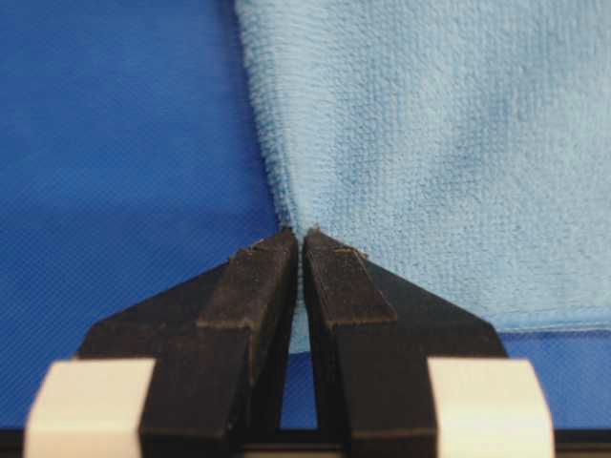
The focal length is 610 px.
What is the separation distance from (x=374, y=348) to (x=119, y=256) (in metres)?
0.09

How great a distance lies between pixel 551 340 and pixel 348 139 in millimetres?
74

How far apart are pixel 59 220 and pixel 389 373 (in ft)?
0.34

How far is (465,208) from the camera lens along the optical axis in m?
0.15

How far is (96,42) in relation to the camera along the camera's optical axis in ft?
0.47

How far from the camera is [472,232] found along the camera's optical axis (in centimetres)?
15.4

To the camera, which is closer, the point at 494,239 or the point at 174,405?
the point at 174,405

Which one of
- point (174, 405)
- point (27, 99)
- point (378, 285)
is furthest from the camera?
point (27, 99)

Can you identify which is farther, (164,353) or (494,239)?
(494,239)

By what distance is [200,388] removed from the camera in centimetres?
7.2

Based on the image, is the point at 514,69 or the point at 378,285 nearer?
the point at 378,285

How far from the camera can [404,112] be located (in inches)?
5.92

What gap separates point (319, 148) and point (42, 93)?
0.221ft

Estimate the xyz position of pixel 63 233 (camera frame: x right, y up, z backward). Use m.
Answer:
(-0.057, -0.002, -0.151)

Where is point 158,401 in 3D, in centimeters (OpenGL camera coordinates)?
(-1.6, -2.0, -7.0)

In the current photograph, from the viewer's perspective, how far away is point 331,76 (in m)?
0.15

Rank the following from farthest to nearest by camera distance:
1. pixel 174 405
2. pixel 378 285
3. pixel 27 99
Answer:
pixel 27 99
pixel 378 285
pixel 174 405

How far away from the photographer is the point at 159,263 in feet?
0.50

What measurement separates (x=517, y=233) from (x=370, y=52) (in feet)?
0.19

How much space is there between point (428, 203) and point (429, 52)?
0.04 metres

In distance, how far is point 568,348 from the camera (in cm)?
15.6

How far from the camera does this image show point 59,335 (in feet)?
0.51

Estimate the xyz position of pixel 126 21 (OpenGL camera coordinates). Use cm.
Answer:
(-4.0, 4.8, -14.3)
